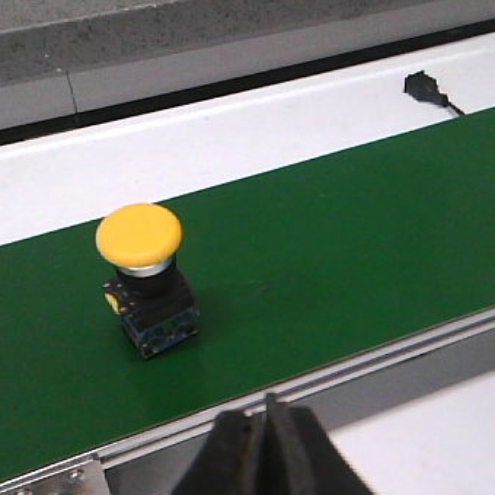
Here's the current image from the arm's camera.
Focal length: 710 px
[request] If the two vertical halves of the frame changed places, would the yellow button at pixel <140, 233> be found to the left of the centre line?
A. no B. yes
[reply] A. no
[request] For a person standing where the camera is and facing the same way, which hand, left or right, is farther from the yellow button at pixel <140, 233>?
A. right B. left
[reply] A. right
